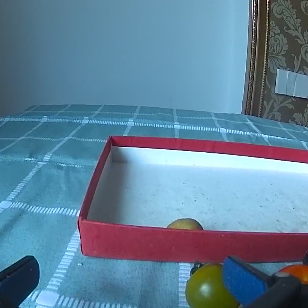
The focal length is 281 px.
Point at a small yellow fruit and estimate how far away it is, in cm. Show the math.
Position in the image: (186, 224)
Endpoints: (170, 223), (200, 225)
Size in pixels = √((200 − 170)² + (225 − 223)²) = 30 px
Actual size ≈ 2.3 cm
Depth = focal length × actual size ÷ size in pixels = 281 × 2.3 ÷ 30 = 21.5 cm
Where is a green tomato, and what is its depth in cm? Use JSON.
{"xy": [205, 291], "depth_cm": 15.0}
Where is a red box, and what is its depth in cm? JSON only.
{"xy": [233, 246], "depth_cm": 18.8}
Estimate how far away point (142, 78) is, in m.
0.83
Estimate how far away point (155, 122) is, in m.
0.54
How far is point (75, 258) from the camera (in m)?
0.21
